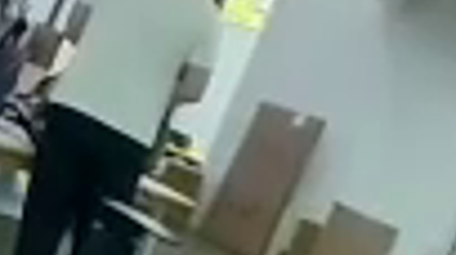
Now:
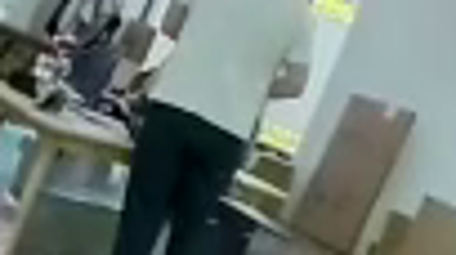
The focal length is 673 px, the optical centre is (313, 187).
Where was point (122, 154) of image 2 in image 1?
[24, 160]
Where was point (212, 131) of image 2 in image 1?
[114, 137]
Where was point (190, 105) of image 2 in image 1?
[93, 110]
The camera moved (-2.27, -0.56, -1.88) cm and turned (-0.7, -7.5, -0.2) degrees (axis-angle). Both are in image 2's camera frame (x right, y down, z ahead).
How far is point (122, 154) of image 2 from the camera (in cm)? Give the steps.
Match in image 1: (24, 160)
Lens distortion: too large to triangulate
Depth by eye ≈ 239.2 cm
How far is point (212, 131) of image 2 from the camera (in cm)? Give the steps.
Match in image 1: (114, 137)
Lens distortion: small
Corrected for the turn = (114, 137) rotated by (0.7, 7.5, 0.2) degrees = (207, 130)
Disparity in x = 207 − 212 = -5 px, too small to triangulate
Depth by eye ≈ 224.3 cm
